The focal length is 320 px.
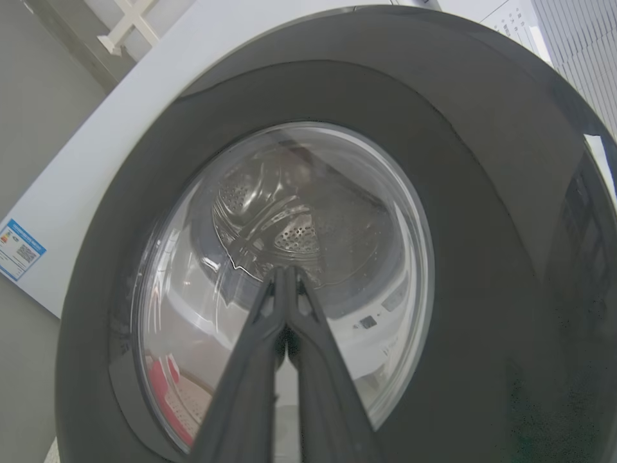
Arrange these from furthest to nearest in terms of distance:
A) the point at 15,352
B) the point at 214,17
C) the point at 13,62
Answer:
the point at 13,62, the point at 15,352, the point at 214,17

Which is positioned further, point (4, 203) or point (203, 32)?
point (4, 203)

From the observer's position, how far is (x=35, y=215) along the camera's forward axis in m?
0.458

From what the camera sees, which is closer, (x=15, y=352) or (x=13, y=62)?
(x=15, y=352)

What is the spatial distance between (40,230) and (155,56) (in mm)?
338

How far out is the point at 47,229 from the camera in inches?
18.43

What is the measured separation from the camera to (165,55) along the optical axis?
376 mm

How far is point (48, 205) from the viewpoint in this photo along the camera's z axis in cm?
45.1

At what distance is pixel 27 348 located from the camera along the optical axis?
49.8cm

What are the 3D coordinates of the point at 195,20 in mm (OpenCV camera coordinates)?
(-132, -248, 365)

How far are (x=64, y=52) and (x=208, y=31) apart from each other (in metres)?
0.993

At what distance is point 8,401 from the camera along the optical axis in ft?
1.417

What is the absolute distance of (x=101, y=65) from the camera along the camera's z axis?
0.978 meters

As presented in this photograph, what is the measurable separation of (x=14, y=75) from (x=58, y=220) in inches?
25.16

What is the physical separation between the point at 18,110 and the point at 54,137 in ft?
0.318

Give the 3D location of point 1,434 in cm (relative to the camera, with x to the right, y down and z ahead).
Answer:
(-46.3, 30.6, 40.2)

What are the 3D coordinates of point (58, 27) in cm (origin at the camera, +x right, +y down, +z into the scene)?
(-79.9, -66.0, 94.2)

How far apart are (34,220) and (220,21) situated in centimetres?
41.8

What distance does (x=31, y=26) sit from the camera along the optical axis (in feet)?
2.966

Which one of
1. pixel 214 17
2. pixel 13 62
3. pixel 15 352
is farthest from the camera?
pixel 13 62

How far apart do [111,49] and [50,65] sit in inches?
7.69

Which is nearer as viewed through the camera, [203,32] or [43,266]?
[203,32]

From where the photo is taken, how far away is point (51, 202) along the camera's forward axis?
1.473ft
